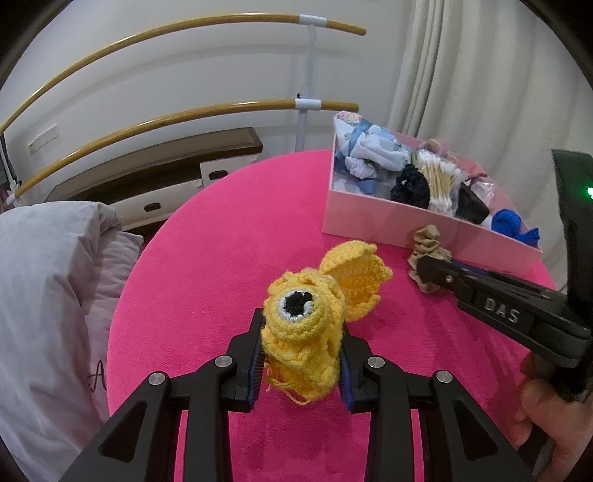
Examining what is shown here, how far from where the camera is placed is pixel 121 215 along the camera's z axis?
1015mm

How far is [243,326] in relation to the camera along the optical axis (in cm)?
14.5

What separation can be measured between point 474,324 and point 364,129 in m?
0.235

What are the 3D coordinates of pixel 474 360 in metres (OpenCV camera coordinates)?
(0.137, 0.081, 0.126)

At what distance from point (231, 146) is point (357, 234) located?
108.8 cm

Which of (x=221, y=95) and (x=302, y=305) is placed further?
(x=221, y=95)

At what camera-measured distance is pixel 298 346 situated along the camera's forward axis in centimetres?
8.8

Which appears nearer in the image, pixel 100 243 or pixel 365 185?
pixel 365 185

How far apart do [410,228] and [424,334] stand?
0.082 metres

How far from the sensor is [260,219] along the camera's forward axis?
21.6 cm

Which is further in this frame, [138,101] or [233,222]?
[138,101]

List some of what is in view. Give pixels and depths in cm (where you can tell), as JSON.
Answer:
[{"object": "stocking", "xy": [426, 247], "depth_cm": 15.7}, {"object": "box", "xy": [371, 219], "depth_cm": 17.4}, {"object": "yellow crochet toy", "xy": [308, 319], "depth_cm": 8.6}, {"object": "round pink table", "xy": [208, 260], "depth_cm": 18.0}, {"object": "grey cushion", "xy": [48, 297]}]

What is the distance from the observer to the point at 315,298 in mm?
91

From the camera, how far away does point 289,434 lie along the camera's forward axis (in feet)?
0.326

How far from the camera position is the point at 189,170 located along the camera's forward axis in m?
1.039

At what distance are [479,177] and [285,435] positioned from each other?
426mm

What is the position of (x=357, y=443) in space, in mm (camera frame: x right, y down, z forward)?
(34, 106, 96)

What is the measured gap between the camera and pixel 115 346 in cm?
12.1
